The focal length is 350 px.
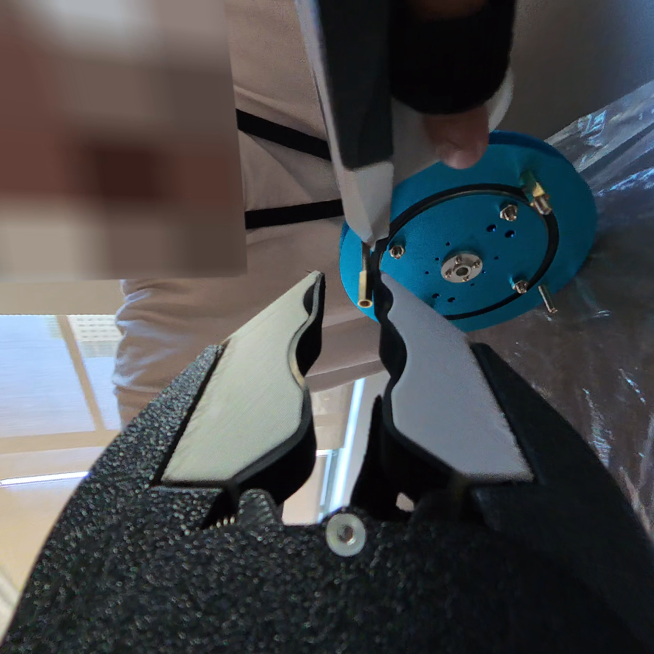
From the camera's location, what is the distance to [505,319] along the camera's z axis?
7.77 inches

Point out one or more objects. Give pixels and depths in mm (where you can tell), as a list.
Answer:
- clear plastic bag (634, 253)
- brass standoff (365, 286)
- disc (475, 208): 144 mm

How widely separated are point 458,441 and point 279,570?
39 mm

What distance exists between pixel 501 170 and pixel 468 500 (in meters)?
0.123

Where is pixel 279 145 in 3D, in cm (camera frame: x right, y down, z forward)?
(-3.8, -15.3, 29.4)

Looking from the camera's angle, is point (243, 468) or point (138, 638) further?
point (243, 468)

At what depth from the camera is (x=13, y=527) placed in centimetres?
266.4

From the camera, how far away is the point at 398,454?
0.232ft

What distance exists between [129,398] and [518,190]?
1.167 feet

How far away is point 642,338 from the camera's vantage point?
0.140m

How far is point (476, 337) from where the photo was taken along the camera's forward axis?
0.259 meters

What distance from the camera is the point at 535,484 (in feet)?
0.200

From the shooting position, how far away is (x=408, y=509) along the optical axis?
0.402 ft

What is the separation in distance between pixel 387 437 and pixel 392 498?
0.175ft

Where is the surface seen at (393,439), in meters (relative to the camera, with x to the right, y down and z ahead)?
(0.014, 0.023, 0.071)

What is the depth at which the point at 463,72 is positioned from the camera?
74mm
